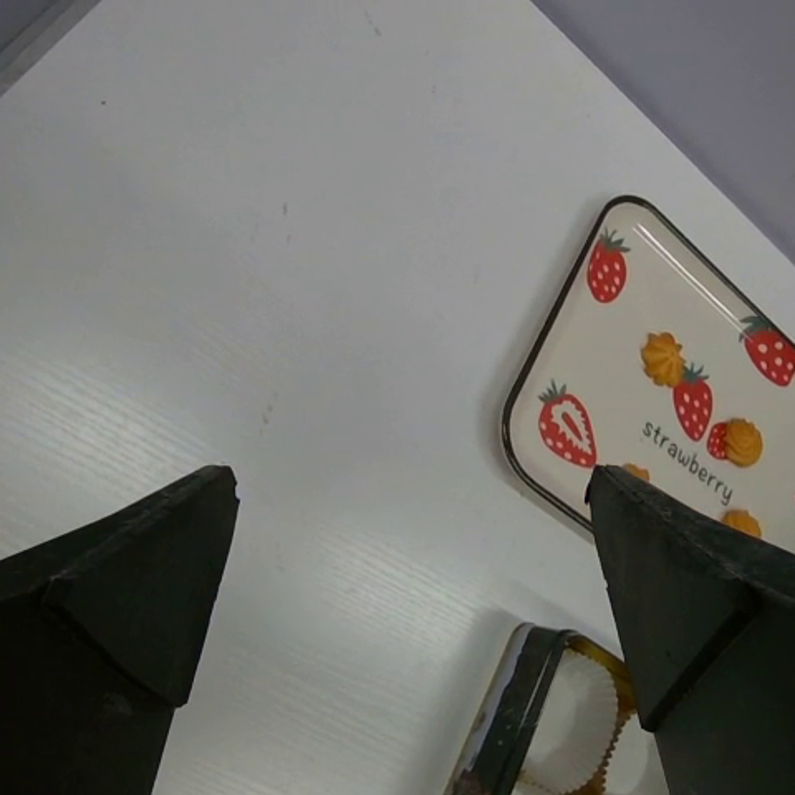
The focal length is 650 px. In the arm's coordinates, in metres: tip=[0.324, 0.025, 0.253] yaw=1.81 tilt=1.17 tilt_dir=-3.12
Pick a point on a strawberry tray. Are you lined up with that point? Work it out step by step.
Strawberry tray: at (655, 373)
Where the gripper would land if lowered vertically: (231, 523)
Offset right in the picture ≈ 0.320 m
Offset up in the picture ≈ 0.123 m
Picture right, in the arm's axes = (cos(yaw), sin(yaw)) = (cos(1.81), sin(1.81)) = (-0.237, 0.972)
Picture up, in the arm's axes = (-sin(yaw), cos(yaw)) = (-0.972, -0.237)
Move = offset right × picture right + offset up × picture up = 0.320 × (-0.237, 0.972) + 0.123 × (-0.972, -0.237) = (-0.195, 0.282) m
New position = tip + move = (0.324, 0.025) + (-0.195, 0.282) = (0.129, 0.307) m
Length of the move = √((-0.195)² + 0.282²) = 0.343 m
Lined up (within 0.02 m)? 0.343 ≥ 0.02, so no
